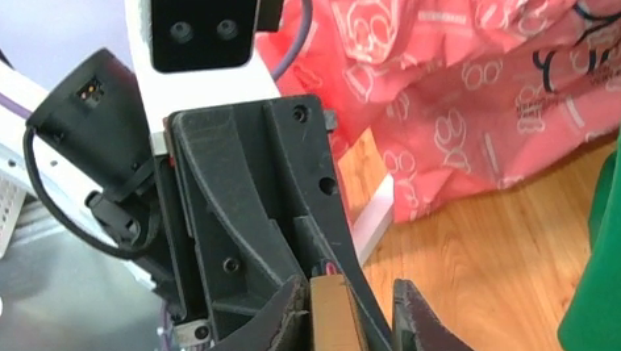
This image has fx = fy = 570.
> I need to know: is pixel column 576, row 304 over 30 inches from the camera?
no
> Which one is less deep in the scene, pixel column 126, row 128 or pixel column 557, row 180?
pixel column 126, row 128
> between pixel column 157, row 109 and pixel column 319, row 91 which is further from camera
pixel column 319, row 91
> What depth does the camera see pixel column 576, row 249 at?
about 21.0 inches
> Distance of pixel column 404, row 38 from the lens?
about 15.8 inches
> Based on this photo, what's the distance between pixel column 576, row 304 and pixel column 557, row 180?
about 11.7 inches
